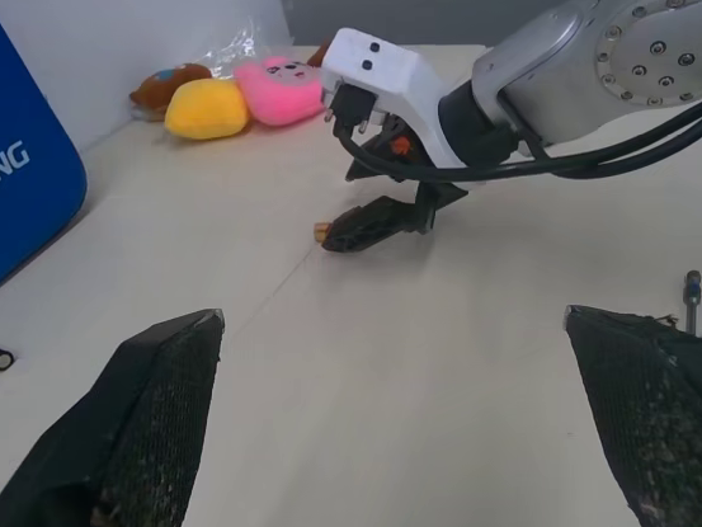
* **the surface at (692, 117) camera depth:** 209 millimetres
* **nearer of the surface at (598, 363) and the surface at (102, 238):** The surface at (598, 363)
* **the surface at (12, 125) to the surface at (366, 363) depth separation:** 125 millimetres
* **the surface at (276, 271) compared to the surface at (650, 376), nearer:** The surface at (650, 376)
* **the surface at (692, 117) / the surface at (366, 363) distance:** 190 millimetres
